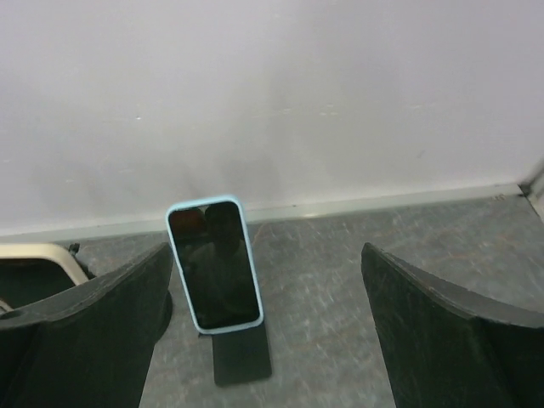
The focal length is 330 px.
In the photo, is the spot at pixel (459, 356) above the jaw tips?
No.
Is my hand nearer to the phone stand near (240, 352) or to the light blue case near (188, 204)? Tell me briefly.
The light blue case is nearest.
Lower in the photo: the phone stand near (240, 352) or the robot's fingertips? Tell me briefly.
In the photo, the phone stand near (240, 352) appears lower than the robot's fingertips.
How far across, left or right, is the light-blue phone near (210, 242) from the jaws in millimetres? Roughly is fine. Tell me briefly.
56 mm to the left.
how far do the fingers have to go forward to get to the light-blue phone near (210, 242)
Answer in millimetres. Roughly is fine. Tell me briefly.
Approx. 103 mm.
